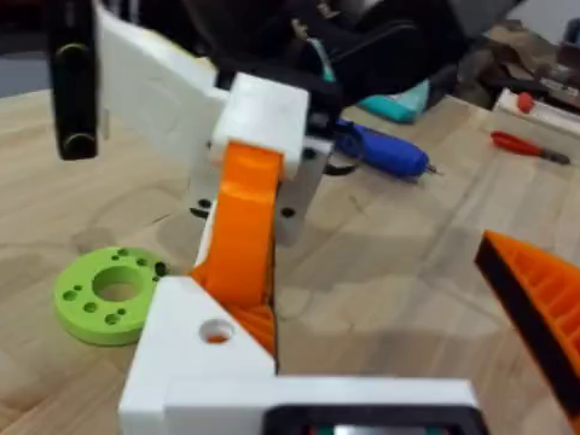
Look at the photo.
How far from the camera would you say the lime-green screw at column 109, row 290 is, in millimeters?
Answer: The lime-green screw at column 109, row 290 sits about 344 millimeters away.
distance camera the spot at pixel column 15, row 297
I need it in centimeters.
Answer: About 32.2 centimeters from the camera.
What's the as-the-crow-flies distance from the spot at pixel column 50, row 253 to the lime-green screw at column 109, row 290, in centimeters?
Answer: About 6.7 centimeters.
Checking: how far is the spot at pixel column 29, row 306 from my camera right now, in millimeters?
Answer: Maybe 319 millimeters.
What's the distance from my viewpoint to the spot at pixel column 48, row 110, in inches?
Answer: About 21.4 inches from the camera.
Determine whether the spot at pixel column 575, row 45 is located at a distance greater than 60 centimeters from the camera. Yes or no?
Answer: yes
